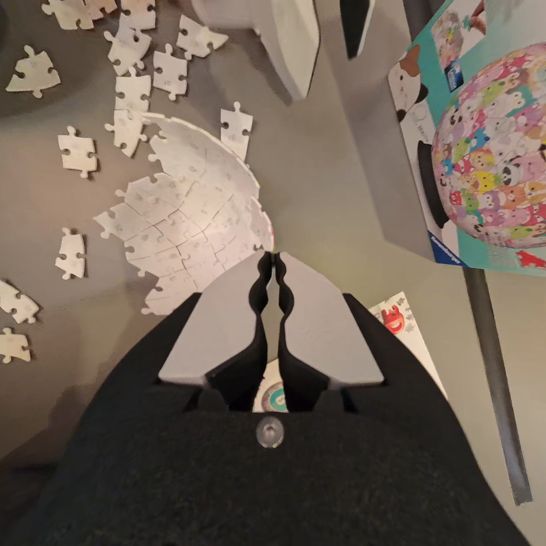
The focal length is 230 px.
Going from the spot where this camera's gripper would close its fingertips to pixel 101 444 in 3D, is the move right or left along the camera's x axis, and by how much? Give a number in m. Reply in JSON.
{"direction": "left", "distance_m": 0.037}

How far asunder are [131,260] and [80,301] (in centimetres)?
7.9

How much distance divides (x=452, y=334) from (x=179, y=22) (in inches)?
15.93

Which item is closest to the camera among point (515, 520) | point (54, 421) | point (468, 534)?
point (468, 534)

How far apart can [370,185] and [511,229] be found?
11.3cm

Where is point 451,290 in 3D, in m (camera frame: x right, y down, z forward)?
(0.196, 0.019, 0.252)

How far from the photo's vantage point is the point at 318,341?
7.4cm

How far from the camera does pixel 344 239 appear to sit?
0.767 ft

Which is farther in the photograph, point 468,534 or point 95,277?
point 95,277

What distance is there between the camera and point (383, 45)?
212 millimetres

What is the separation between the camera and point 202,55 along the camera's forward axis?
19.8cm

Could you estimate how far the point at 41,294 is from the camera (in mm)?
213

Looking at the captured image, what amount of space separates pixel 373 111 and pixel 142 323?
303 millimetres

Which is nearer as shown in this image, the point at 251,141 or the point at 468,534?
the point at 468,534

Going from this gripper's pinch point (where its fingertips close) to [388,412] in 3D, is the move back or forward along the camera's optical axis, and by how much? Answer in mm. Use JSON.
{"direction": "back", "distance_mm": 87}

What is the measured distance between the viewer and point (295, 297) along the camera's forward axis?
0.303 ft

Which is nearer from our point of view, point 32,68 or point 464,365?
point 32,68

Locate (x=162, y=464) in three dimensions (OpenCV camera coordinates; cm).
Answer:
(-2.1, 3.7, 4.4)

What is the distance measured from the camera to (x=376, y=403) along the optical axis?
58 millimetres

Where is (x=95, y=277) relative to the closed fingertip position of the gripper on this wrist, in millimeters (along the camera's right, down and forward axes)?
(-166, 15, 73)

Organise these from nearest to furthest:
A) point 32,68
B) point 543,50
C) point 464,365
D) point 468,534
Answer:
1. point 468,534
2. point 543,50
3. point 32,68
4. point 464,365

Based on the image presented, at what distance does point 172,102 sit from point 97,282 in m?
0.18

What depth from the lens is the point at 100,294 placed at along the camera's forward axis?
0.22 m

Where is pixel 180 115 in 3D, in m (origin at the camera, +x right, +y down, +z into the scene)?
(-0.083, -0.141, 0.204)

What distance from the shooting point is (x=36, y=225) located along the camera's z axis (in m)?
0.20

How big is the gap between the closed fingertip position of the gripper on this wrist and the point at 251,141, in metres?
0.13
